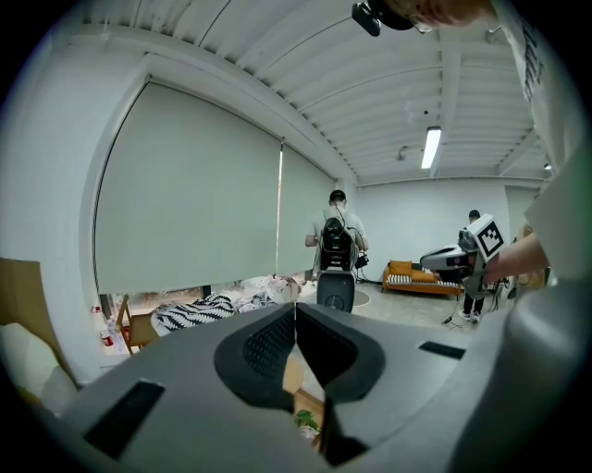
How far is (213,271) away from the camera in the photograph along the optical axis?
1.115 meters

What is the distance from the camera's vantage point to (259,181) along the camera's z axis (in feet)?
4.827

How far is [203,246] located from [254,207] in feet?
2.125

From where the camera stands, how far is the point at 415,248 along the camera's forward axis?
104.29 inches

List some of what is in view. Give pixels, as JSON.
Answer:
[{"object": "plant", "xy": [304, 420]}]

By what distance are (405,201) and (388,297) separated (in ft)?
7.382

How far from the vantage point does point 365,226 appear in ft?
11.285

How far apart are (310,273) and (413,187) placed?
3146mm

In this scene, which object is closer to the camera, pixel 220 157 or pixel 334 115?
pixel 220 157

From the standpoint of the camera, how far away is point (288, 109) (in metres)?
1.375

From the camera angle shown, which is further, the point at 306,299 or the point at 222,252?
the point at 306,299

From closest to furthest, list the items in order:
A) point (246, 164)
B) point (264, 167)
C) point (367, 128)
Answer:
1. point (246, 164)
2. point (264, 167)
3. point (367, 128)

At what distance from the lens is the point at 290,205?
1875 mm

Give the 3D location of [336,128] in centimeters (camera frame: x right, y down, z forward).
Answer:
(64.7, -162.3, 178.5)

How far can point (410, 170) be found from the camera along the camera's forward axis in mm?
2510

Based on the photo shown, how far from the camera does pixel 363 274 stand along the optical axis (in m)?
3.468

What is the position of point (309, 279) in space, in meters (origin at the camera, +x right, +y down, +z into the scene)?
(0.274, 0.779, 2.375)

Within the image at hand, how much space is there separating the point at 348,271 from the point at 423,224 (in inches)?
117.55
